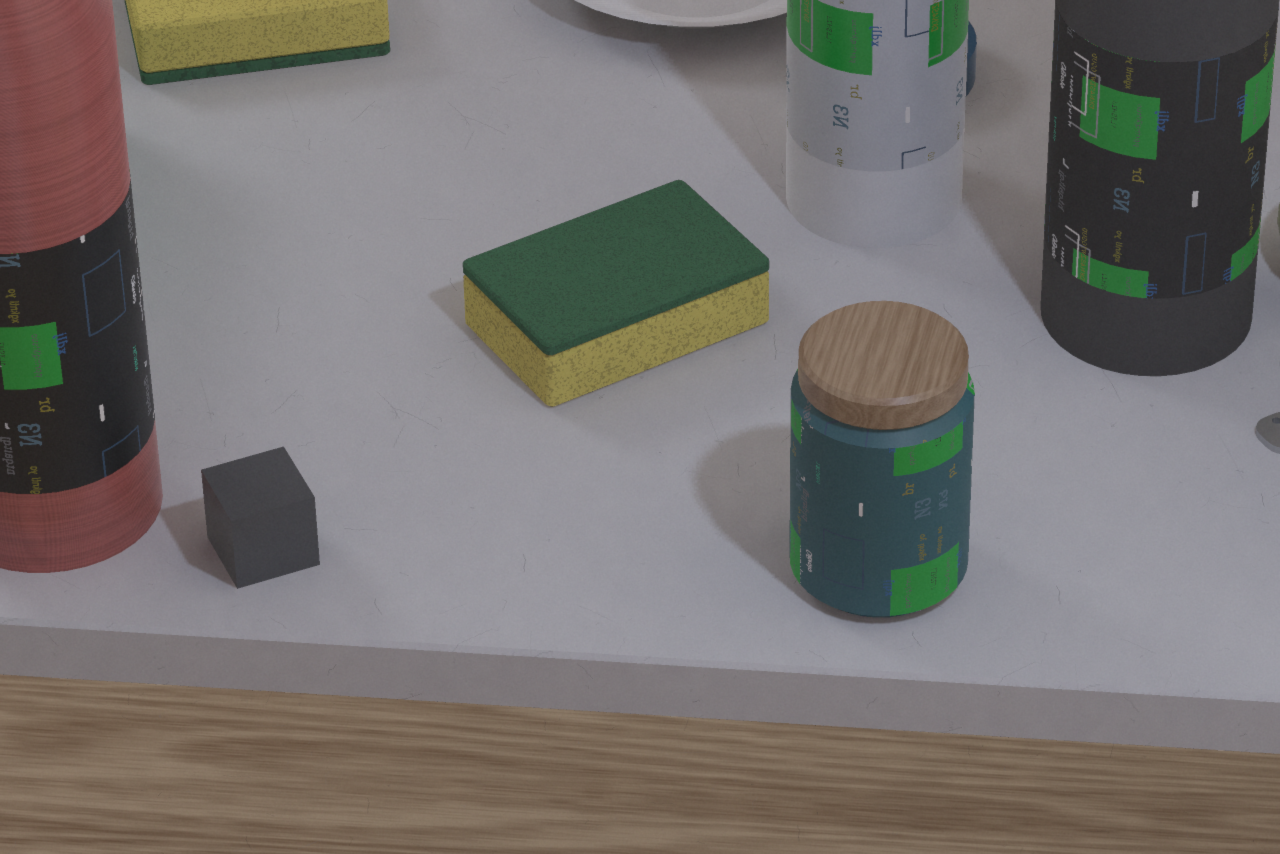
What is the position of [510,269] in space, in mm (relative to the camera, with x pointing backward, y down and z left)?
(-1907, -65, 53)

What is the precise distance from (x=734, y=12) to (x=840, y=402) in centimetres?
42.7

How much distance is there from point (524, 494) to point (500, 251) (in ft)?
0.404

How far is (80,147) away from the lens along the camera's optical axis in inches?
67.01

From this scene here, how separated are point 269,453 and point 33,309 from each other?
0.417 feet

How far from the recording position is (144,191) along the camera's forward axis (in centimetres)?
201.1

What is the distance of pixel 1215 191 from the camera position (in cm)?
184.7

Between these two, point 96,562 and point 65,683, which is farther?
point 65,683

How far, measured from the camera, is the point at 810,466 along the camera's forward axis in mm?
1748

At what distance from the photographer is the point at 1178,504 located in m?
1.835

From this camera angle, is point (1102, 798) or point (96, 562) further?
point (1102, 798)

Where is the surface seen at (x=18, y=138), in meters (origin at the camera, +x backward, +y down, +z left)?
(-1.685, -0.105, 0.226)

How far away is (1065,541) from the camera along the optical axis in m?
1.818

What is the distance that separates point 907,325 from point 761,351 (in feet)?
0.571

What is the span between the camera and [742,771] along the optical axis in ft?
9.990

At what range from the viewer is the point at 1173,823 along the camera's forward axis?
3.000 meters
